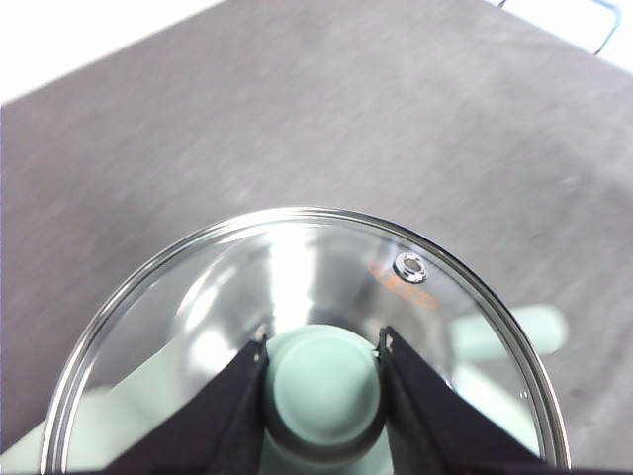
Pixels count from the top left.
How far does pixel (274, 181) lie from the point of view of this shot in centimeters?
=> 48.1
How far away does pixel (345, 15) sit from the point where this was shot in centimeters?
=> 65.9
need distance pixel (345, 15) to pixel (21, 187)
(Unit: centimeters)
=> 48.1
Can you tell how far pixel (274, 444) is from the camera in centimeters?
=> 10.3
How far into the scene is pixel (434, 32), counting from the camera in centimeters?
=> 65.6
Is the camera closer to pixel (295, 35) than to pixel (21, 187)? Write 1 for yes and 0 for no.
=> 0
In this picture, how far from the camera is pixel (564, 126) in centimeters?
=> 57.0
